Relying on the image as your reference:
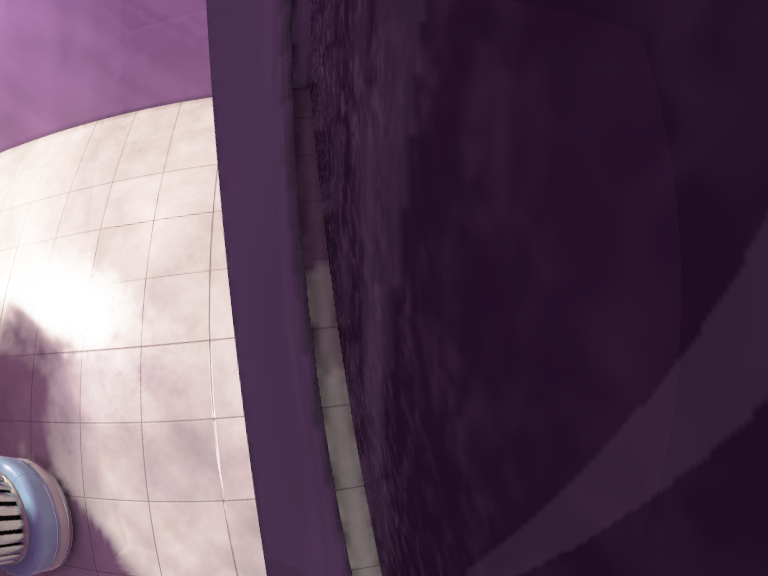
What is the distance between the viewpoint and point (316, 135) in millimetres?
1656

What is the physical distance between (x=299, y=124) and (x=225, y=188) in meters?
2.089

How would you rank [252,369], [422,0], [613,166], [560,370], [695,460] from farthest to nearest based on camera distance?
1. [422,0]
2. [560,370]
3. [613,166]
4. [695,460]
5. [252,369]

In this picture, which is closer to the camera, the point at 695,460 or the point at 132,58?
the point at 695,460

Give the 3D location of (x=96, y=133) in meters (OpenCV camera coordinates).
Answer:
(-1.746, -0.938, 1.698)

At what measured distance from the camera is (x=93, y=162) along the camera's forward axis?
1605 mm

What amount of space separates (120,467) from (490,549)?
4.689 ft

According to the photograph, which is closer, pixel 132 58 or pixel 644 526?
pixel 644 526

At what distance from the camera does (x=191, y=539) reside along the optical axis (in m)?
0.999

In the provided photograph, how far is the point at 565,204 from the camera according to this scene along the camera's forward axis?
13.0 cm

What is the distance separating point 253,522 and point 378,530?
466 millimetres

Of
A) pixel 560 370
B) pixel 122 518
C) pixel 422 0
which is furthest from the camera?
pixel 122 518

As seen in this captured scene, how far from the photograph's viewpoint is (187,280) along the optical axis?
4.627 ft

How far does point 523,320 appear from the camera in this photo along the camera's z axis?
16.9cm

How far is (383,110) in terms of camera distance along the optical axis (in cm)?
38.3

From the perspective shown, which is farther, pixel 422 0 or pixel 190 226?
pixel 190 226

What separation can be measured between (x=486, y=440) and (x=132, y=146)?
2247 millimetres

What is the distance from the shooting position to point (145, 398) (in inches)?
46.66

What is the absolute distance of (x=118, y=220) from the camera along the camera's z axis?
1479mm

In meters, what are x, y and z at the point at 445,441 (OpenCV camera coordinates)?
(0.052, 0.129, 0.298)

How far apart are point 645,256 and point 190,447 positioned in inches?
56.01

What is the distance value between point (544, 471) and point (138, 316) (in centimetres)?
157.9

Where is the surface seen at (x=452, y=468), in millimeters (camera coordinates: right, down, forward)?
(57, 149, 285)
